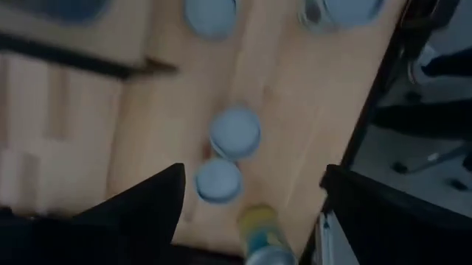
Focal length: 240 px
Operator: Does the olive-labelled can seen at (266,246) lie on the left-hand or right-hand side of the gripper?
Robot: Right
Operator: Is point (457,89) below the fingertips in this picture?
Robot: Nope
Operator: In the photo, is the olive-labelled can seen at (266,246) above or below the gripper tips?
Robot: Below
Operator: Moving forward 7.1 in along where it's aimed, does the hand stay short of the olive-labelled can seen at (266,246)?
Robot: Nope
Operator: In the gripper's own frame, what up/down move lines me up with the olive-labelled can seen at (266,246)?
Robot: Down 6.6 in
